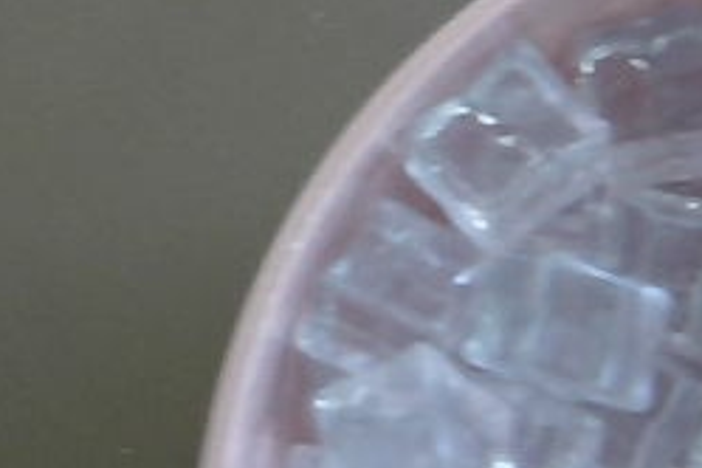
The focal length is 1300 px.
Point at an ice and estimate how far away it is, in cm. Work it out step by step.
Position in the image: (508, 150)
Endpoints: (445, 210), (572, 93)
Size in pixels = √((572 - 445)² + (210 - 93)²) = 173 px
True size ≈ 2.7 cm
Distance = focal length × true size / size in pixels = 1300 × 2.7 / 173 = 20.3 cm
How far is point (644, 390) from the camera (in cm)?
20.6
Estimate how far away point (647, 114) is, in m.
0.215
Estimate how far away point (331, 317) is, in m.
0.206
